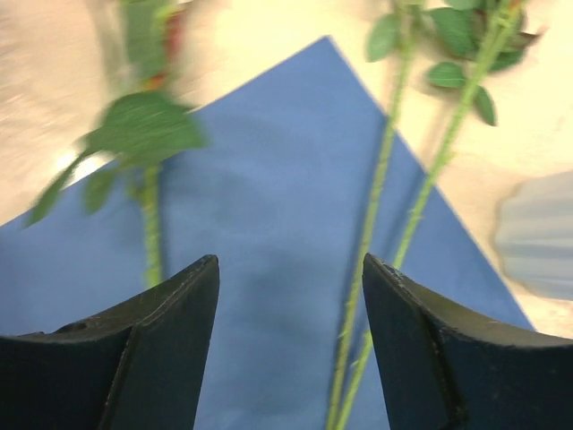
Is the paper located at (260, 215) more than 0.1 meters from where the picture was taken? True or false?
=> True.
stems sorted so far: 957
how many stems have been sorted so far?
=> 957 stems
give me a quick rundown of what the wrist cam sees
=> Several green plant stems with leaves lie across a flat blue sheet on a pale tabletop. Two black gripper fingers come in from the bottom corners, and a whitish translucent object is partly visible at the right edge. The stem on the left is blurry.
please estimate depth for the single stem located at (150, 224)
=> 0.204 meters.
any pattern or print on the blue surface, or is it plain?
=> plain, solid blue
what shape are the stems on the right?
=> They're long, thin and nearly straight.
